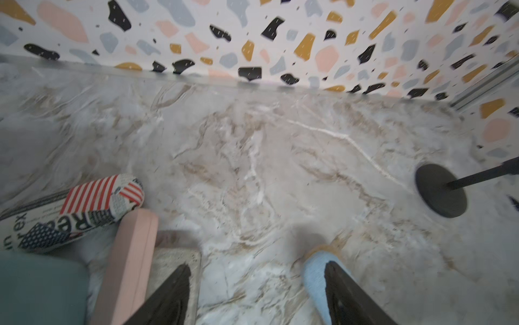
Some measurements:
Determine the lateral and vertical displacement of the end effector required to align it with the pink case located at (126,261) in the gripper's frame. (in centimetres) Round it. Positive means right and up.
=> -14, -8
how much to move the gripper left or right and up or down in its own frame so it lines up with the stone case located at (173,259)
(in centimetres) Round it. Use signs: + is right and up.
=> -10, -11
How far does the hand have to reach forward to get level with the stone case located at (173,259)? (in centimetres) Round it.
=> 9
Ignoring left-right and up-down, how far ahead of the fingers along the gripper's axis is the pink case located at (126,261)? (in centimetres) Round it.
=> 7
